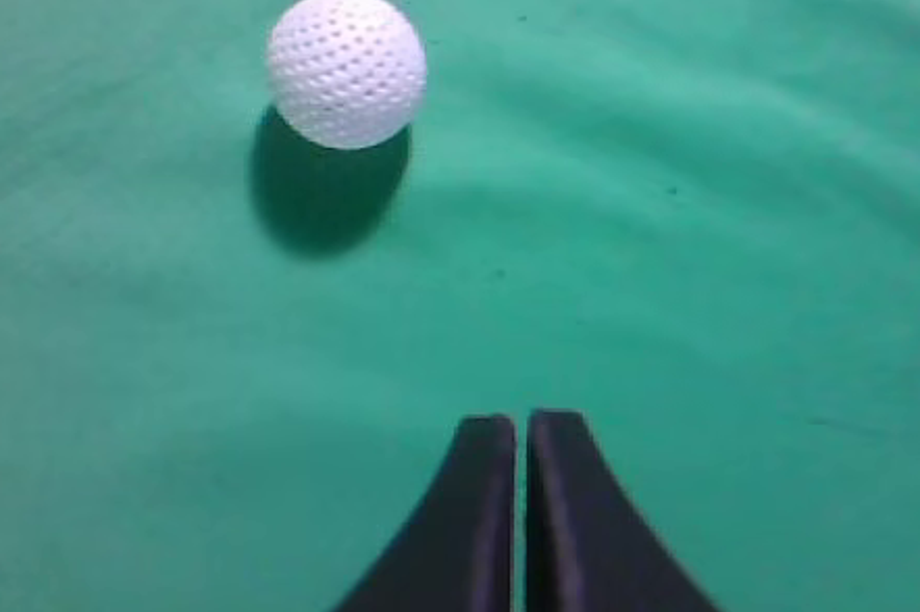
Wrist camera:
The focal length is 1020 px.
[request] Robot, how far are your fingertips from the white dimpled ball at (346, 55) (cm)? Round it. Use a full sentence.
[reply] Measured from the fingertips, the white dimpled ball at (346, 55) is 15 centimetres away.
